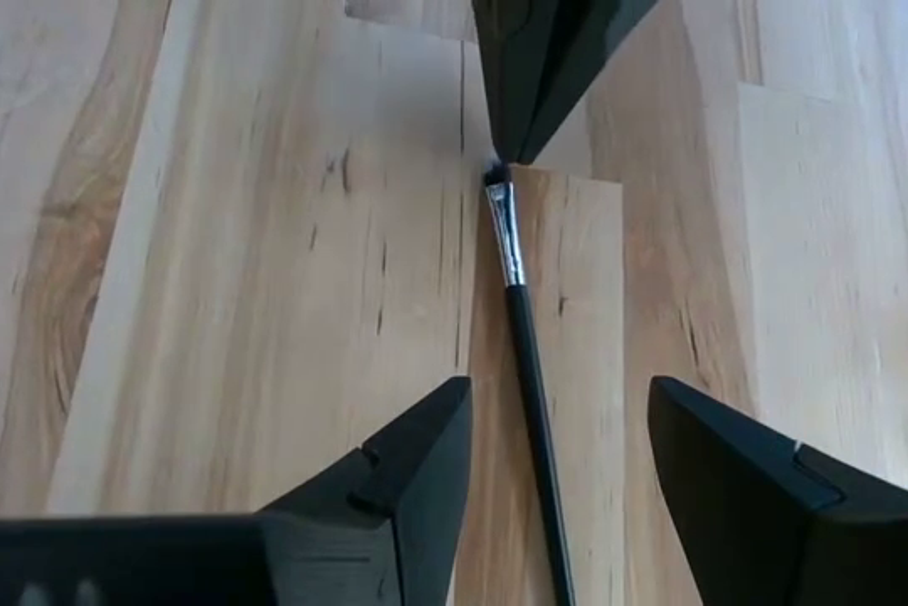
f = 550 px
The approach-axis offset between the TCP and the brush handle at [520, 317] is 4 centimeters.
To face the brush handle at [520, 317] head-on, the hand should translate 1 centimeter to the left and 0 centimeters up.
